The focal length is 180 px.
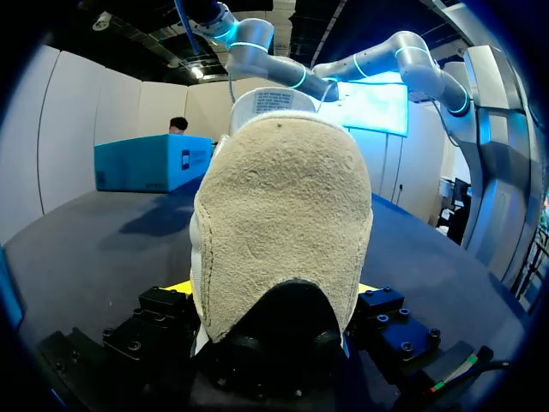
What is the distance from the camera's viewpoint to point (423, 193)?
6.474 ft

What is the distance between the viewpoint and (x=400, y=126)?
1192mm

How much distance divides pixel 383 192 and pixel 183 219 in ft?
8.10

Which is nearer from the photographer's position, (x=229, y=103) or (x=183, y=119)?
(x=183, y=119)

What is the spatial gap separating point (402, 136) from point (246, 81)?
2.07m

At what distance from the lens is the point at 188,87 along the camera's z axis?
7.119 feet

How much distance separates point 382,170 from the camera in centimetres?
195.7

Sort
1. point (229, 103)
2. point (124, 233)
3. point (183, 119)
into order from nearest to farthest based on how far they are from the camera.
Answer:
point (124, 233) < point (183, 119) < point (229, 103)

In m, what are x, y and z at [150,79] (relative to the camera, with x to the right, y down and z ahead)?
(-3.427, -3.685, 3.195)

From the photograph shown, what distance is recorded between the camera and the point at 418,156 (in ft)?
6.08

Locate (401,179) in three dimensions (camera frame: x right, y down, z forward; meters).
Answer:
(1.751, -0.419, 2.000)

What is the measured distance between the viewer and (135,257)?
15.0cm

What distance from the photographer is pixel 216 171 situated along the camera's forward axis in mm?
66

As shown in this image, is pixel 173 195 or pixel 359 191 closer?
pixel 359 191

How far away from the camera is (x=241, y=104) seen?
13.3 centimetres

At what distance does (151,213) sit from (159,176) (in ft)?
0.47

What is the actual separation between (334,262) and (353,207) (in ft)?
0.07

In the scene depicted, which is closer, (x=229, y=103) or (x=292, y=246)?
(x=292, y=246)

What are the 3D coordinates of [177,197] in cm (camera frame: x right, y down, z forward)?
(-20.7, -2.8, 35.9)

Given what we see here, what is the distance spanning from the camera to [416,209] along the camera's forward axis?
205.6 cm

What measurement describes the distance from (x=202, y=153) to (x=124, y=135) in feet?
6.56

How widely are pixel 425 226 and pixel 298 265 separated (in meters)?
0.45

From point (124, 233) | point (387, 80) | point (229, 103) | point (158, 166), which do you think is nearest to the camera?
point (124, 233)
